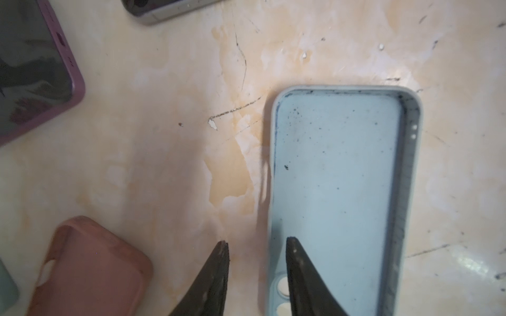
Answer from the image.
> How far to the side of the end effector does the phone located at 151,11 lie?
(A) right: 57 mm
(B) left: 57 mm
(B) left: 57 mm
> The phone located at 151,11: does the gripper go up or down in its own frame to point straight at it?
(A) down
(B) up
(B) up
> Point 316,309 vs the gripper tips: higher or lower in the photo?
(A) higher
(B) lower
(B) lower
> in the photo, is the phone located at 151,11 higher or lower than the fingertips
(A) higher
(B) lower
(A) higher
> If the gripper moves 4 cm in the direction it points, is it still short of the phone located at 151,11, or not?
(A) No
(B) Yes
(B) Yes
